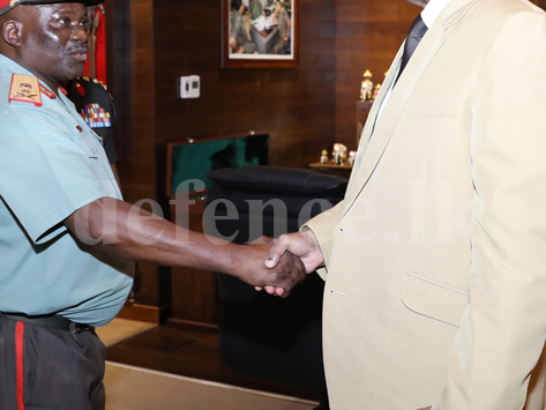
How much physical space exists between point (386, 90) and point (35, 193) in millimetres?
726

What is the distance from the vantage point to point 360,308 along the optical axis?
4.43 ft

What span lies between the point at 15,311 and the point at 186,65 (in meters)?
3.19

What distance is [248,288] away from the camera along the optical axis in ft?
8.30

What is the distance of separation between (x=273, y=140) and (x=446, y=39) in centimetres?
451

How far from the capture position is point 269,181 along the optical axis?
246cm

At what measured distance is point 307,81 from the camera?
6241 mm

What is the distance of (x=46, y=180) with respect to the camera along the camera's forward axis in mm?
1614

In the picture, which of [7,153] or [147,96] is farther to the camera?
[147,96]

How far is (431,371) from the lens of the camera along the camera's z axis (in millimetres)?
1268

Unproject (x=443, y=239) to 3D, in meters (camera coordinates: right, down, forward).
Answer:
(0.26, 0.05, 1.23)

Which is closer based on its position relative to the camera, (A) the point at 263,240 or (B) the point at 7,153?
(B) the point at 7,153

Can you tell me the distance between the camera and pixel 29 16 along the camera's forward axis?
1.81 m

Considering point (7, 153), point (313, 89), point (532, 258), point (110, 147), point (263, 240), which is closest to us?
point (532, 258)

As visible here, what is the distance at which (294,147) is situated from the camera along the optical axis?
6102 mm

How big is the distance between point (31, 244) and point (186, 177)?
2.99 meters

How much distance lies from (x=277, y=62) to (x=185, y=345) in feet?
7.80

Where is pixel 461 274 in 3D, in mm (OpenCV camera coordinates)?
(288, 105, 1226)

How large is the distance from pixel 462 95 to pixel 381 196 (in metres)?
0.22

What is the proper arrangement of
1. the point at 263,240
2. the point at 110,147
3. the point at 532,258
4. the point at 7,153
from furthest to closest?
the point at 110,147 → the point at 263,240 → the point at 7,153 → the point at 532,258

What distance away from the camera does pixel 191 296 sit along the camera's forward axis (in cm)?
452

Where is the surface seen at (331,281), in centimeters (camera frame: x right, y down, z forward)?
(10, 13, 140)

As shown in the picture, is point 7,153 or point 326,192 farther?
point 326,192
